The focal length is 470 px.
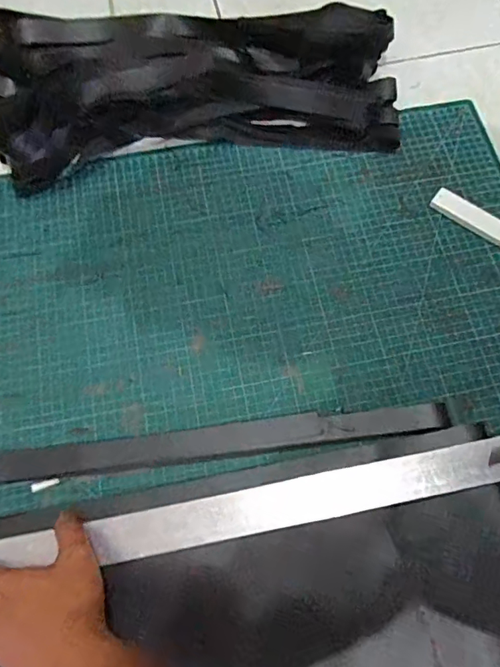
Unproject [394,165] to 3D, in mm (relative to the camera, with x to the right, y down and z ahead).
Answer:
(174, -204, 571)

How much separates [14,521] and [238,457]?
0.211m

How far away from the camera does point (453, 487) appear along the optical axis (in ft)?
1.405

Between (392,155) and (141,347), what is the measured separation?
1.238ft

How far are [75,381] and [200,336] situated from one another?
5.29 inches

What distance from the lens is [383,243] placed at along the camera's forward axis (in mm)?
533

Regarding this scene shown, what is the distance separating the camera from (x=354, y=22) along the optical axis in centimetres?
57.2

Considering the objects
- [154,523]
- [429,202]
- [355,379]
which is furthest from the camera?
[429,202]

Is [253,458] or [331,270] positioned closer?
[253,458]

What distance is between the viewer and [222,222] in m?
0.548

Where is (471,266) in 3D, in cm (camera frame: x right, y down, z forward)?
(24.4, -7.4, 52.2)

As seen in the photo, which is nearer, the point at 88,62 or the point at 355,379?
the point at 355,379

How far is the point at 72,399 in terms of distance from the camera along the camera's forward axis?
477 millimetres

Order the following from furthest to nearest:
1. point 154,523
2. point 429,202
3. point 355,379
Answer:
point 429,202
point 355,379
point 154,523

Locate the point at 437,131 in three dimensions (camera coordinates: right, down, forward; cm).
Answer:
(23.4, -25.1, 58.6)

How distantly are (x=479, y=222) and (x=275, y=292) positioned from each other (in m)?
0.244

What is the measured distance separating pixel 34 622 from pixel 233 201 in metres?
0.440

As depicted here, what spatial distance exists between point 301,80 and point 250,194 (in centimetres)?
16.1

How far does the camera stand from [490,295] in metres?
0.513

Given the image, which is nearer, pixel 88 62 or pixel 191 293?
pixel 191 293

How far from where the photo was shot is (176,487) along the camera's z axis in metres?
0.442

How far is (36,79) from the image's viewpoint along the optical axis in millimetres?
574

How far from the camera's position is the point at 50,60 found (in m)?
0.581
